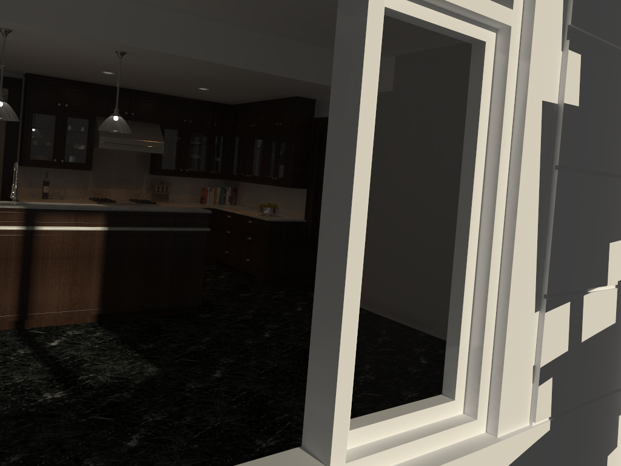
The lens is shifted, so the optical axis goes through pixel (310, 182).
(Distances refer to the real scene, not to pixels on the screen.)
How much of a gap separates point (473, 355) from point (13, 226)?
3.98 m

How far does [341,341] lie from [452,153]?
408 cm

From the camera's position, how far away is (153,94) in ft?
26.7

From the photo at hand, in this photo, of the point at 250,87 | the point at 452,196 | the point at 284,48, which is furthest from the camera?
the point at 250,87

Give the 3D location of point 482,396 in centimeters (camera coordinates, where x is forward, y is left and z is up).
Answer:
(211, -68, -84)

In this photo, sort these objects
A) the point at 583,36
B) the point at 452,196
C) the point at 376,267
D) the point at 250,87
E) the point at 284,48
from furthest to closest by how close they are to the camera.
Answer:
the point at 250,87 > the point at 376,267 > the point at 284,48 > the point at 452,196 > the point at 583,36

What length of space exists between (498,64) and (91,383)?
10.8ft

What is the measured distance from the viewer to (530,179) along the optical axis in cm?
212

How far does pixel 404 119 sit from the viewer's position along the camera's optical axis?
237 inches

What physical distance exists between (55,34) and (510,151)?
4.14 meters

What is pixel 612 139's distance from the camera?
8.14 ft

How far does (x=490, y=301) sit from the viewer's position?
6.89 feet

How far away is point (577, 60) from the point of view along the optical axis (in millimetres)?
2236

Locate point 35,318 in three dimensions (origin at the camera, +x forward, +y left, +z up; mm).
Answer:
(4667, 2397, -1184)

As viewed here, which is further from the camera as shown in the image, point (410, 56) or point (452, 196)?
point (410, 56)

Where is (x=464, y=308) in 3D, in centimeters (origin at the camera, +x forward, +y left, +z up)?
(211, -61, -50)

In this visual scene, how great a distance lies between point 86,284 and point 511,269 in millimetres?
4039

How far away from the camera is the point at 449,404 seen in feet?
6.86

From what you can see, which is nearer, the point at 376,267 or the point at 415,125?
the point at 415,125

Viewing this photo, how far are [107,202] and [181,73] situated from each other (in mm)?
2456

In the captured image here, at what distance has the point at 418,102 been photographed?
5.87 meters

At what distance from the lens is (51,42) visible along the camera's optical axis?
5.07 m
